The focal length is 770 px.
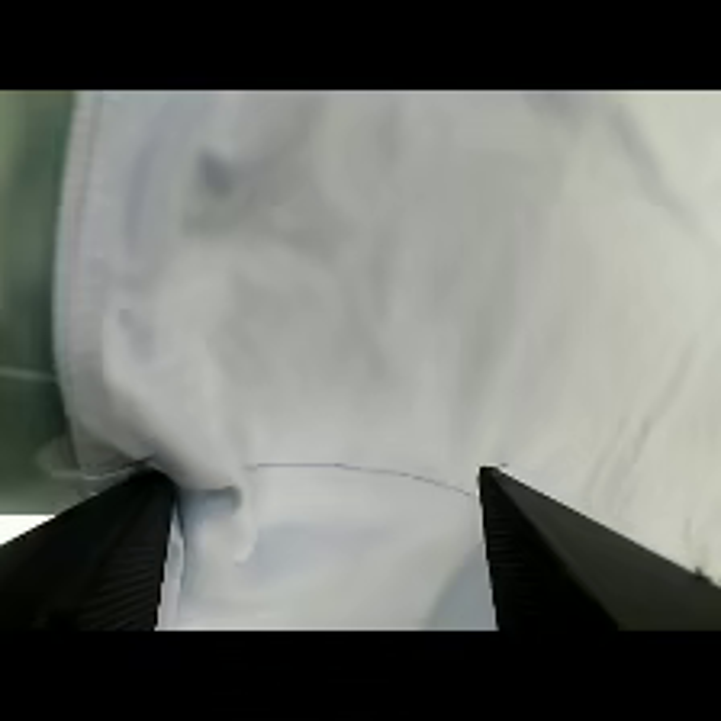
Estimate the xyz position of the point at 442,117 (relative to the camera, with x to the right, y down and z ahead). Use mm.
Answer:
(28, -67, 202)

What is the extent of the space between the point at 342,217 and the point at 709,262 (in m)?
0.23

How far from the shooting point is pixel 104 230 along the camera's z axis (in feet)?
0.48

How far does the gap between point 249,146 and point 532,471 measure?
19.7 centimetres

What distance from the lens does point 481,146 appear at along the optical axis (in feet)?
0.71

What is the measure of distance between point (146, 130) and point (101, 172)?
12 mm

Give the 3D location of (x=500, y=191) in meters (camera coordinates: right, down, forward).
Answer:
(0.049, -0.054, 0.230)

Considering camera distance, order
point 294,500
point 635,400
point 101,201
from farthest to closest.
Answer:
point 635,400, point 294,500, point 101,201

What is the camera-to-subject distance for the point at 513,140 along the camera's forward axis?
0.736ft

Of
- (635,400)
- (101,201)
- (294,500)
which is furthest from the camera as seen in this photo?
(635,400)

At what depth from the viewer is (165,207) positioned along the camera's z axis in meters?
0.16

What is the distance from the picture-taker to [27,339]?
5.75 inches

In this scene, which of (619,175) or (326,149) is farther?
(619,175)

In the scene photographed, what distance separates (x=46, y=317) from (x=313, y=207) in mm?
69

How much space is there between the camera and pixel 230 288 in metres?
0.18

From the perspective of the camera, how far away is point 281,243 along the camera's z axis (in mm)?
183

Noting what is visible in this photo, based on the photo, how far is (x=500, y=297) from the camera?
0.823 feet

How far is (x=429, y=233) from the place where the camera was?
0.707ft

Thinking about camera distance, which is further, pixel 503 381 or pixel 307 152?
pixel 503 381

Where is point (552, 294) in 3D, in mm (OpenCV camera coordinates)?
(76, -28, 271)

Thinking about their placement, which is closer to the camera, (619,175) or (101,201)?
(101,201)

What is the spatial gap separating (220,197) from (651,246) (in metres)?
0.21
